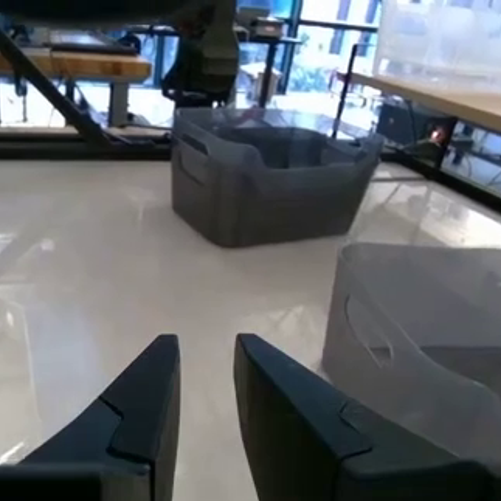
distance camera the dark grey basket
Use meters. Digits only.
0.458
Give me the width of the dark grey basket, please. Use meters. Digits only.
0.195
